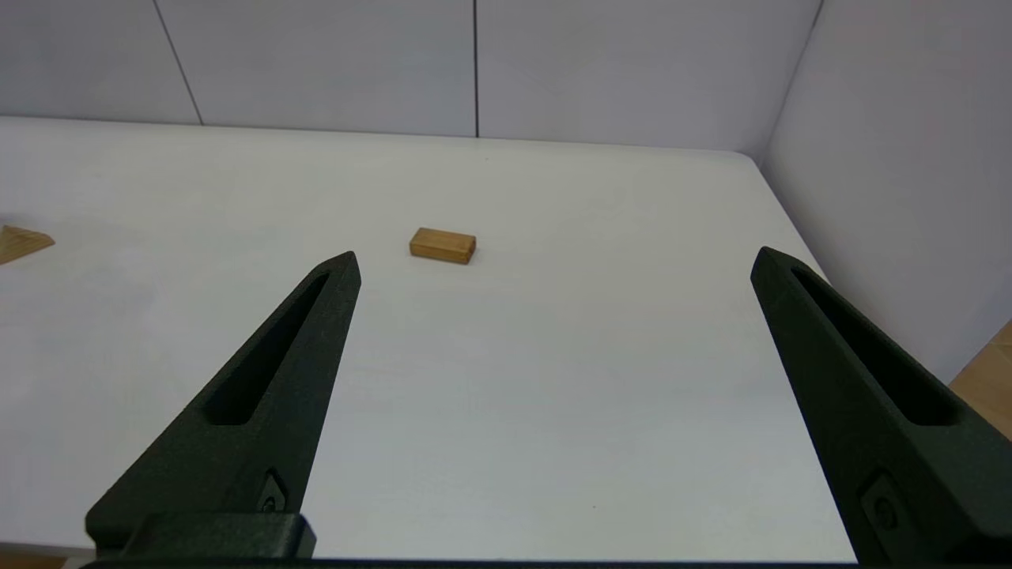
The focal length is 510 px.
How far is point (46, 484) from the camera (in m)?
0.311
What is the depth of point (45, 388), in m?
0.366
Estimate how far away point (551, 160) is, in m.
0.650
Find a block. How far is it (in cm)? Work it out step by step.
Location: (444, 246)
Edges: (411, 240), (474, 250)
Apparent size = √((474 − 411)² + (250 − 240)²) = 64 px
Actual size ≈ 6.3 cm
Distance from the camera = focal length × actual size ÷ apparent size = 510 × 6.3 ÷ 64 = 50.2 cm
